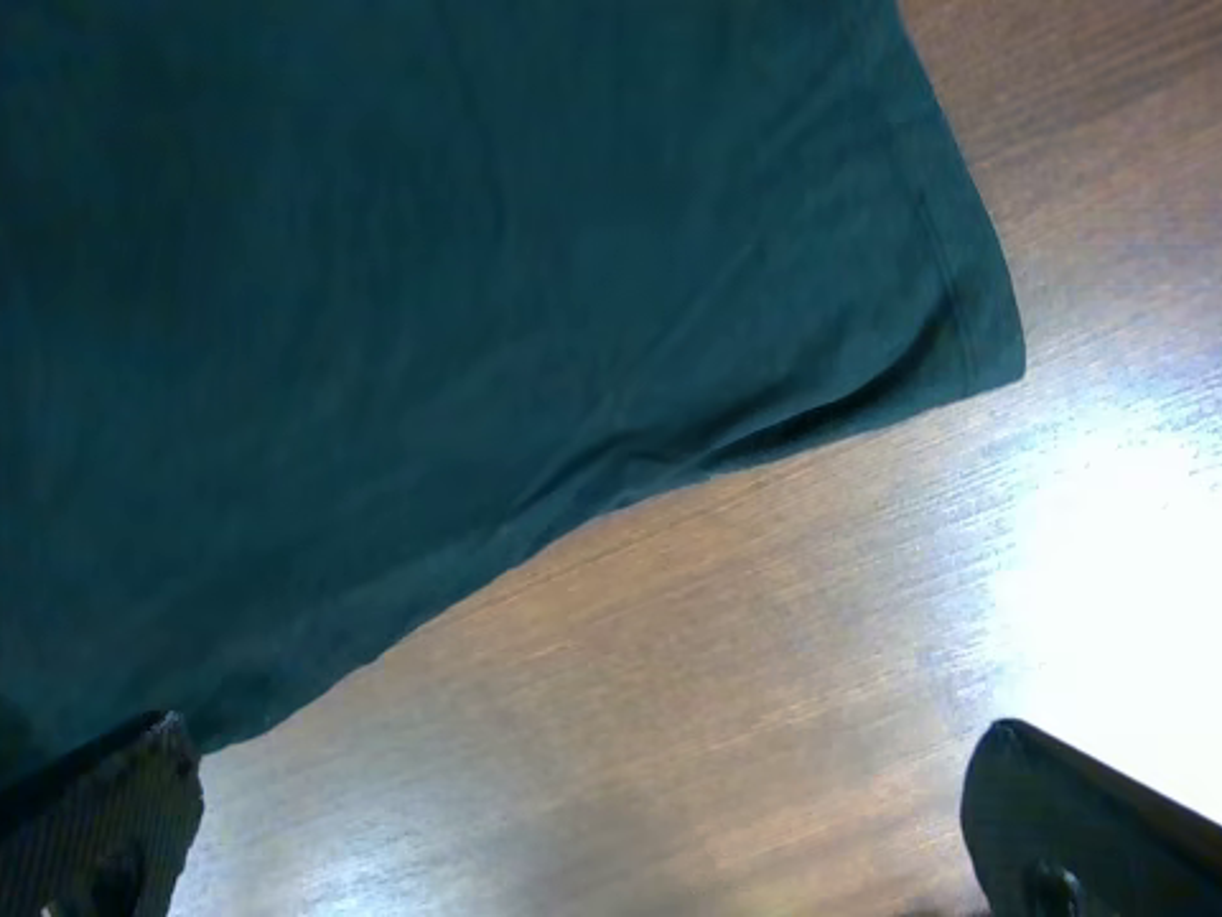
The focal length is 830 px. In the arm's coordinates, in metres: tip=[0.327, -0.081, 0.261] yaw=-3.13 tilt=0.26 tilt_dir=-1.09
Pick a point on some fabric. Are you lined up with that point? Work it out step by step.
Fabric: at (291, 291)
Spot straight below the gripper: (659, 417)
Error right in the image ≈ -0.163 m
Error up in the image ≈ 0.052 m
Image right, in the arm's axes = (cos(yaw), sin(yaw)) = (cos(-3.13), sin(-3.13)) = (-1.000, -0.012)
Image up, in the arm's axes = (-sin(yaw), cos(yaw)) = (0.012, -1.000)
Move = error right · image right + error up · image up = -0.163 · (-1.000, -0.012) + 0.052 · (0.012, -1.000) = (0.164, -0.050) m
Target = tip + move = (0.327, -0.081) + (0.164, -0.050) = (0.491, -0.131) m
Distance to move = √(0.164² + (-0.050)²) = 0.171 m
Lined up (within 0.02 m)? 0.171 ≥ 0.02, so no
